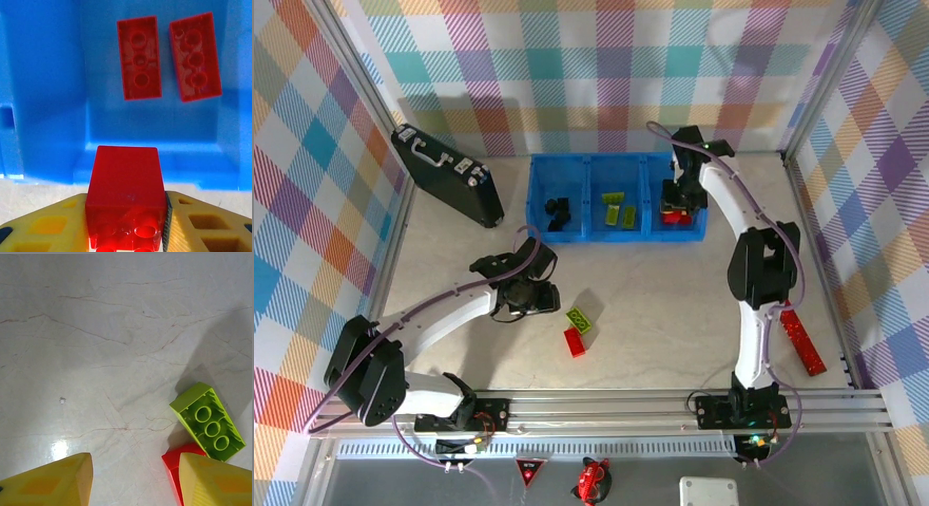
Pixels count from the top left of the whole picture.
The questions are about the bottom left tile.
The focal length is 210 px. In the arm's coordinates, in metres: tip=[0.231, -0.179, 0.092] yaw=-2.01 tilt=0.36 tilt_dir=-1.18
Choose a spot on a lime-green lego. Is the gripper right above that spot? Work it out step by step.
Lime-green lego: at (208, 422)
Spot straight below the gripper: (110, 411)
Error right in the picture ≈ 0.072 m
Error up in the picture ≈ -0.007 m
Picture right, in the arm's axes = (cos(yaw), sin(yaw)) = (cos(-2.01), sin(-2.01)) = (-0.425, -0.905)
Picture up, in the arm's axes = (-sin(yaw), cos(yaw)) = (0.905, -0.425)
Move = error right × picture right + error up × picture up = 0.072 × (-0.425, -0.905) + (-0.007) × (0.905, -0.425) = (-0.037, -0.062) m
Goal = tip + move = (0.231, -0.179) + (-0.037, -0.062) = (0.194, -0.241) m
Distance to move = √((-0.037)² + (-0.062)²) = 0.072 m
Lined up (within 0.02 m)? 0.072 ≥ 0.02, so no
